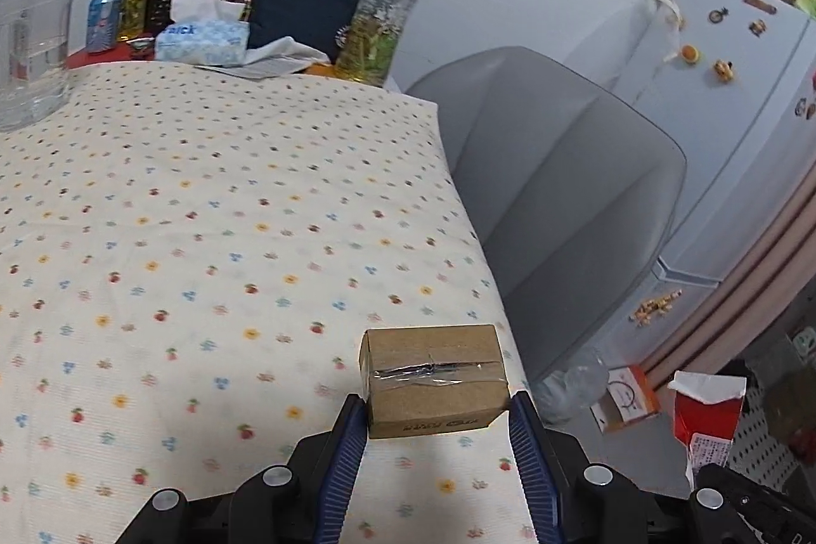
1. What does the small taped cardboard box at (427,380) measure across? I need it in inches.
Around 1.8 in
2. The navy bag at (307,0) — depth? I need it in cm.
Around 45.4 cm
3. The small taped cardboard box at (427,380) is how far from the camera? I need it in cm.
Around 11.9 cm
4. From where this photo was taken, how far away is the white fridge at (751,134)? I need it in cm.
Around 63.2 cm
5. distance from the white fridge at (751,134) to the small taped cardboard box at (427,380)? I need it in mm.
Around 1008 mm
